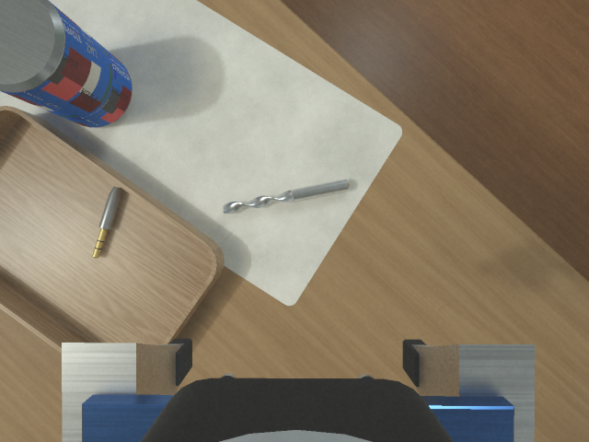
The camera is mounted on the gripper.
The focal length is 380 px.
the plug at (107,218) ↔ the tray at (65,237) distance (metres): 0.051
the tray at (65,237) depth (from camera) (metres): 0.368
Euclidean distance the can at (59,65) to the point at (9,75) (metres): 0.033
